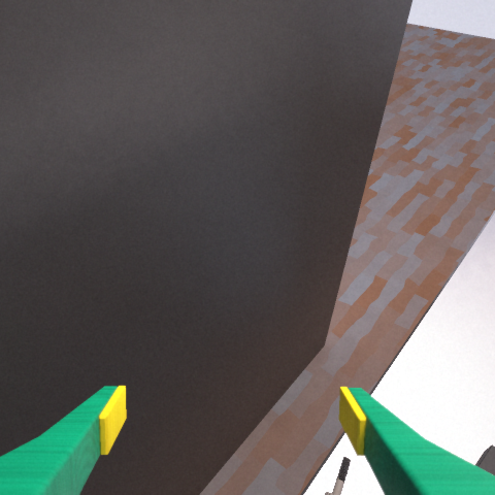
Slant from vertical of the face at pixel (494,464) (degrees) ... 90
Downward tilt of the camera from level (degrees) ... 45
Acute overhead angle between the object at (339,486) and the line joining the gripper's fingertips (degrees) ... 62
